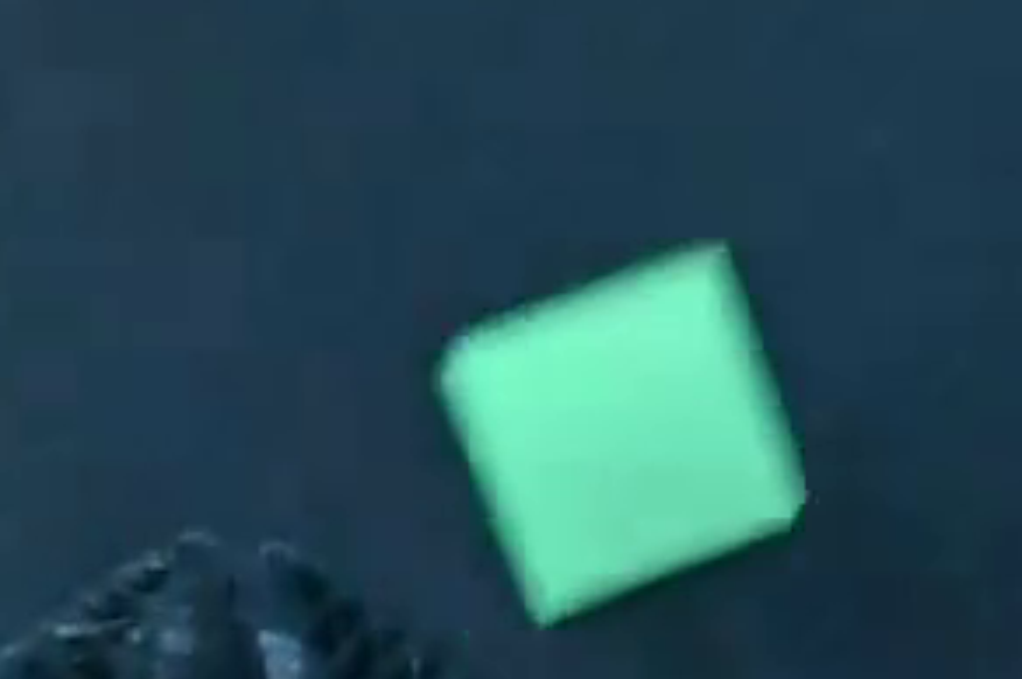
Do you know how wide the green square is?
About 4.0 cm
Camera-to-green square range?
About 19.8 cm
